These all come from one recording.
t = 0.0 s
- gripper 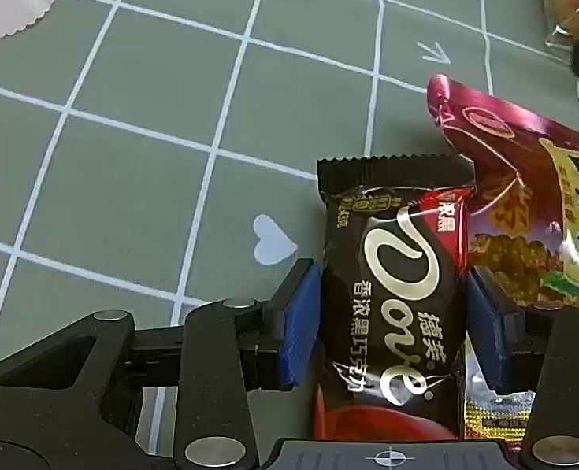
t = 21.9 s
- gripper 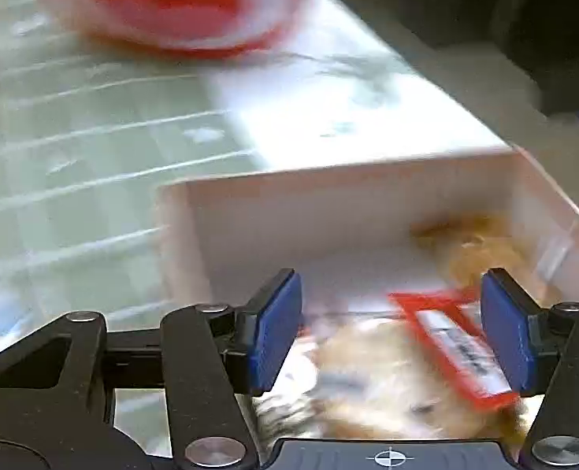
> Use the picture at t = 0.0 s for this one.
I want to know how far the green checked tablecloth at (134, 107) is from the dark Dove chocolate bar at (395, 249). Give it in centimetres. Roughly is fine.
Approximately 10 centimetres.
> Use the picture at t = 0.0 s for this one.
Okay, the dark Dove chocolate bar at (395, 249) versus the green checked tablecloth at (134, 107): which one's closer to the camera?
The dark Dove chocolate bar.
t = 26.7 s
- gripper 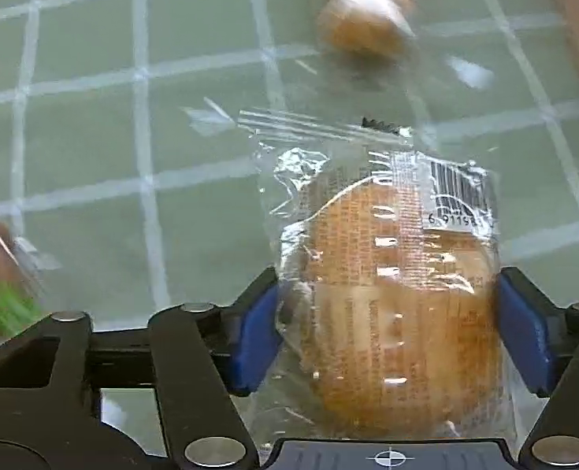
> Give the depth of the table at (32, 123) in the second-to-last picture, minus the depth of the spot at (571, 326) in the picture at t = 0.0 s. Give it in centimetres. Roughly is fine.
28 centimetres.
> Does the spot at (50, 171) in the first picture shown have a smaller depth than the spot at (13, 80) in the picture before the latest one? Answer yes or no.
Yes.
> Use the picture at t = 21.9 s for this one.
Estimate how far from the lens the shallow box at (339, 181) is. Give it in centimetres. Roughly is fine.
Approximately 28 centimetres.
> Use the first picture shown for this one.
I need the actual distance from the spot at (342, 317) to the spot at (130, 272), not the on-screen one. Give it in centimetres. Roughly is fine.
Approximately 6 centimetres.
